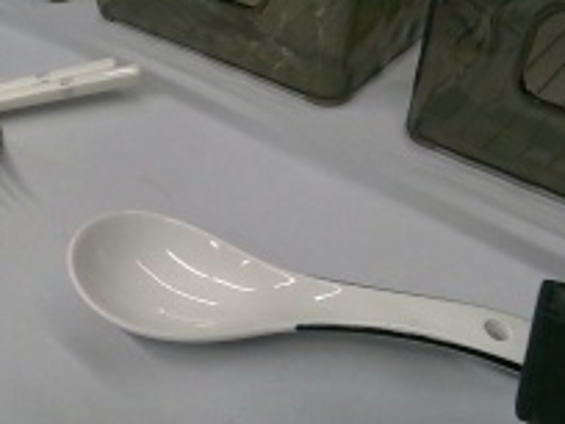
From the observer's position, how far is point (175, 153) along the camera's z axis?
228mm

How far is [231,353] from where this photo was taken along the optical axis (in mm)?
167

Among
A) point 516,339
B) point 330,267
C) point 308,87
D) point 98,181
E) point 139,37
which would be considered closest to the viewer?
point 516,339

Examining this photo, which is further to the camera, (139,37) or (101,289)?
(139,37)

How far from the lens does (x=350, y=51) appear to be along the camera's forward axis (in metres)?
0.239

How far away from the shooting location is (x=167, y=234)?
0.179m

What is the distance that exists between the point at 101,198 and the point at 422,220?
0.109 metres

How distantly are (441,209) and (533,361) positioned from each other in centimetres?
11.9

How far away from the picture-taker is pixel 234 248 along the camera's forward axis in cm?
17.8

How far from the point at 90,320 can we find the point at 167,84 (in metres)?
0.124

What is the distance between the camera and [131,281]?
0.172 meters

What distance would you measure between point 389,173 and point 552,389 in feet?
0.448

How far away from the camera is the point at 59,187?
0.704ft

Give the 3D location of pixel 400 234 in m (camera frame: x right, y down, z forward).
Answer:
(0.036, 0.007, 0.200)

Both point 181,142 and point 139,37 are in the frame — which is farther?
point 139,37

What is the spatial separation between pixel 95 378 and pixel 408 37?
0.633ft

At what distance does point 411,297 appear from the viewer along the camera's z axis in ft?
0.541

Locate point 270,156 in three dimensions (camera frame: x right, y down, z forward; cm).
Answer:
(-0.5, -2.0, 22.7)

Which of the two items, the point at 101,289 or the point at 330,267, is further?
the point at 330,267

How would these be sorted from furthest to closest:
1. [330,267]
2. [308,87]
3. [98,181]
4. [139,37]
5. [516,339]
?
[139,37], [308,87], [98,181], [330,267], [516,339]

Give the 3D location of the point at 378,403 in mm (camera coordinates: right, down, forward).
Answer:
(24, 49, 158)

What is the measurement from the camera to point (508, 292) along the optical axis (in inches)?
7.26

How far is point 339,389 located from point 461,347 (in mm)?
32
